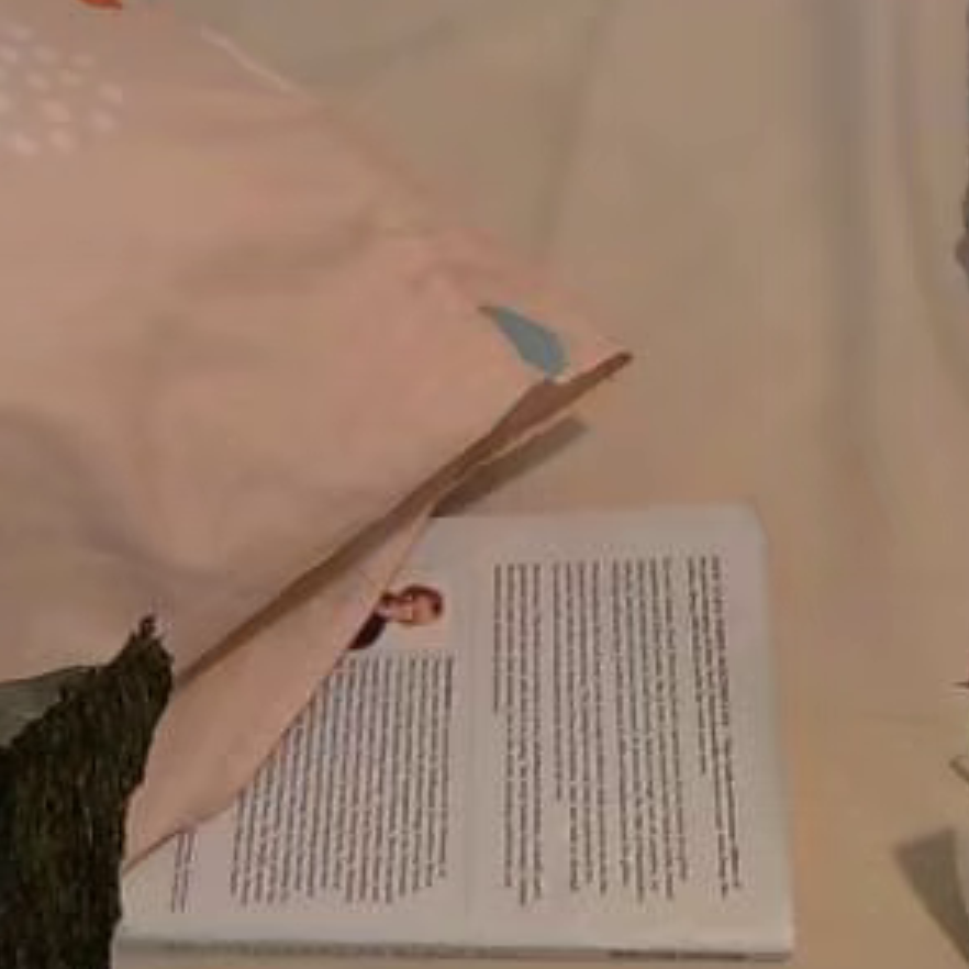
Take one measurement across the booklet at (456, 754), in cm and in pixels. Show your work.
Actual size ≈ 14.0 cm
Opposite edges: (456, 519), (456, 950)
Size in the image = 950 - 519 = 431 px
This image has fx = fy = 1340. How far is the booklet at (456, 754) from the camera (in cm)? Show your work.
Distance from the camera = focal length · actual size / size in the image = 1340 · 14.0 / 431 = 43.5 cm
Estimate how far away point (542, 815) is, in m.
0.397
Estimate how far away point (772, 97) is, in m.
0.582
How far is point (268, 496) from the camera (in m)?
0.375
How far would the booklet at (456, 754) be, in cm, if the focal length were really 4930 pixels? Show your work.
Distance from the camera = focal length · actual size / size in the image = 4930 · 14.0 / 431 = 160.1 cm
